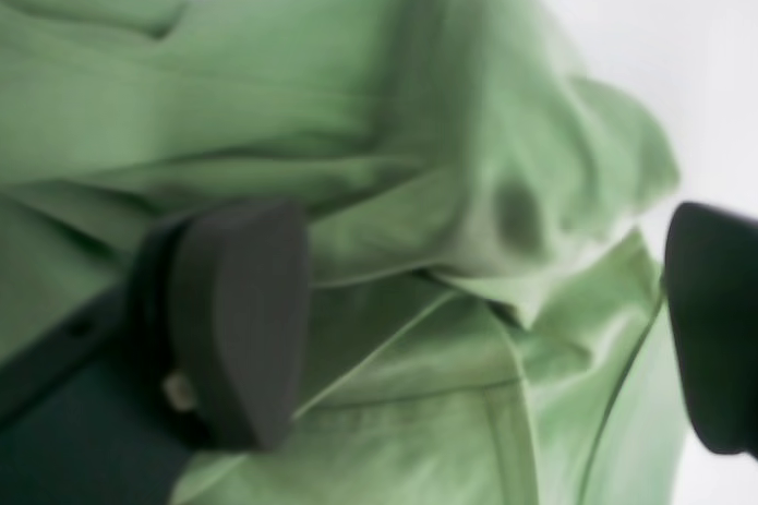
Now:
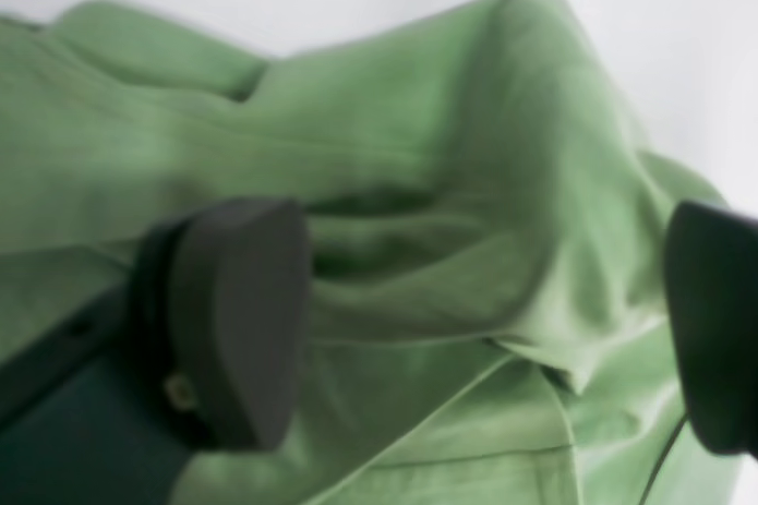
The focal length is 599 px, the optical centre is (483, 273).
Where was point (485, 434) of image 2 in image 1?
[433, 371]
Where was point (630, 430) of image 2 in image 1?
[583, 363]
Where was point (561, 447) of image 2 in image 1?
[510, 381]
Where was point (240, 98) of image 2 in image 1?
[159, 35]
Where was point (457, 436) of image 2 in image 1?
[403, 374]
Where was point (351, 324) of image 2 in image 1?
hidden
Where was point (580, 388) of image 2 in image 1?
[528, 323]
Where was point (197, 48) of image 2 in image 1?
out of view
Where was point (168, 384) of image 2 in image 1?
on the gripper
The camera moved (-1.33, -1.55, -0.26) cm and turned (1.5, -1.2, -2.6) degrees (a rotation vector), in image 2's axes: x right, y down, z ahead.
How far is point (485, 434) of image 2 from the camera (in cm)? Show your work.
Same point in image 1: (433, 371)
Lens distortion: small
Corrected for the turn = (433, 371) rotated by (-1.5, 1.2, 2.6) degrees = (441, 385)
Shift in y = 385 - 434 = -49 px
Pixels from centre = 385 - 273 = 112 px
Depth = (focal length * move down - pixels from centre * move ahead) / shift = (599 * (-1.55) - 112 * (-0.26)) / (-49) = (-928.45 - (-29.12)) / (-49) = -899.33 / (-49) = 18.4 cm
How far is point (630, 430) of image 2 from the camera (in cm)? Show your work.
Same point in image 1: (583, 363)
Lens distortion: small
Corrected for the turn = (583, 363) rotated by (-1.5, 1.2, 2.6) degrees = (592, 384)
Shift in y = 384 - 430 = -46 px
Pixels from centre = 384 - 273 = 111 px
Depth = (focal length * move down - pixels from centre * move ahead) / shift = (599 * (-1.55) - 111 * (-0.26)) / (-46) = (-928.45 - (-28.86)) / (-46) = -899.59 / (-46) = 19.6 cm
